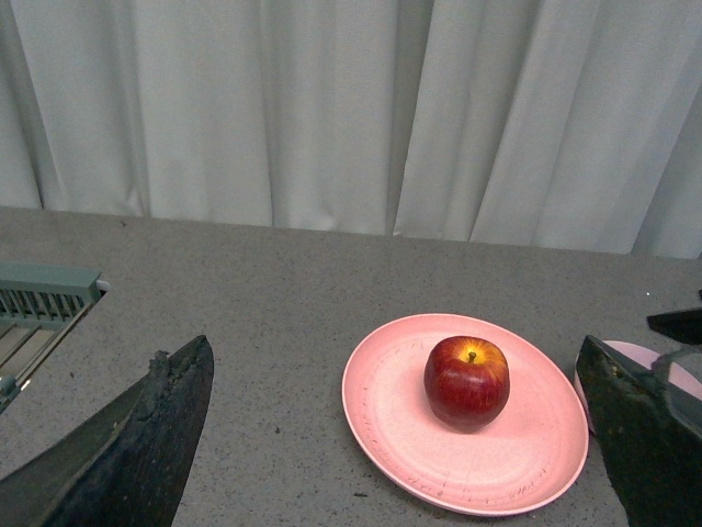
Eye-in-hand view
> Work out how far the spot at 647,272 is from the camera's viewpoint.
26.7 inches
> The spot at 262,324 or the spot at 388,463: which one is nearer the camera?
The spot at 388,463
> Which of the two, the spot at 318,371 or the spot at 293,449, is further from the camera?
The spot at 318,371
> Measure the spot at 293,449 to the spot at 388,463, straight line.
3.4 inches
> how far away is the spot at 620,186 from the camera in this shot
25.8 inches
